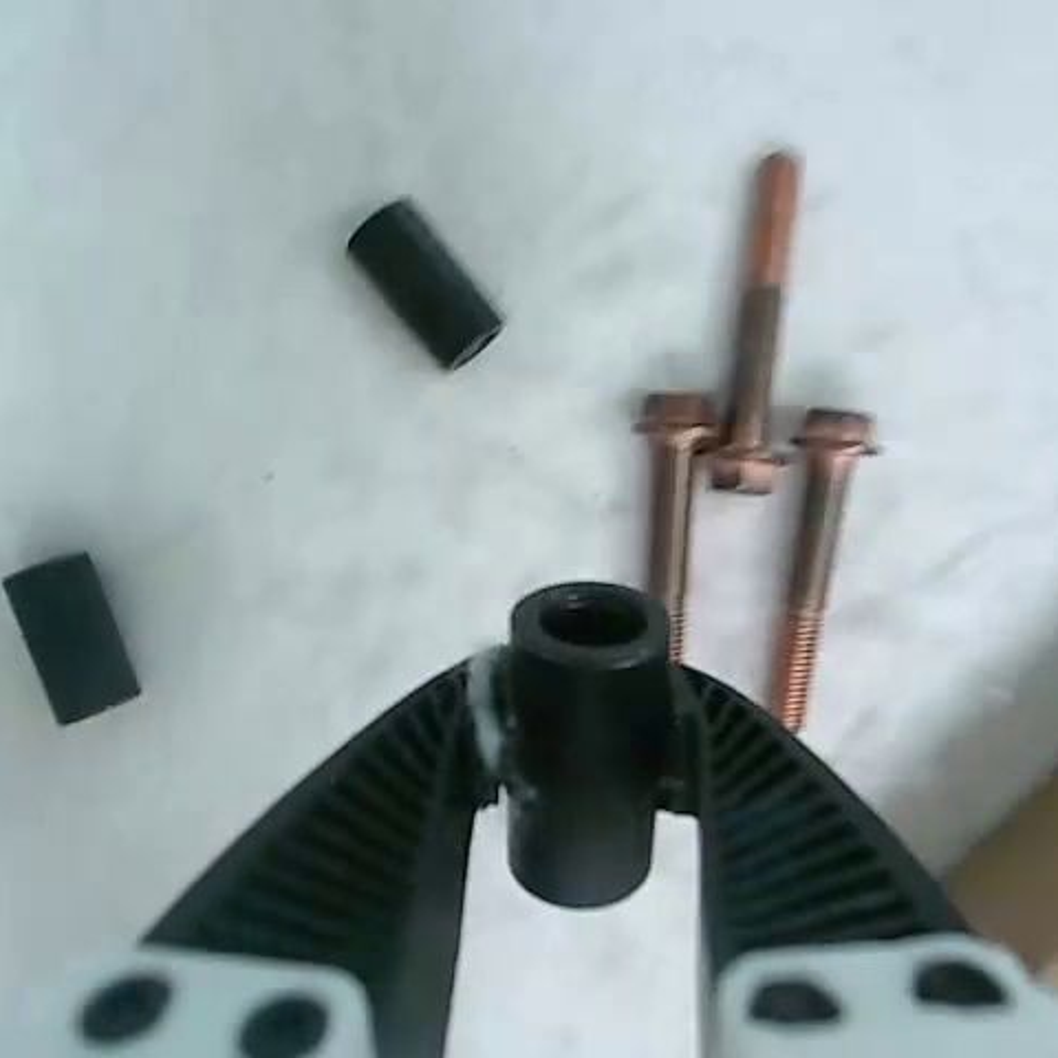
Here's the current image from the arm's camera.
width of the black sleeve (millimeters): 23
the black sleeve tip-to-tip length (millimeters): 40
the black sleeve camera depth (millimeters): 114
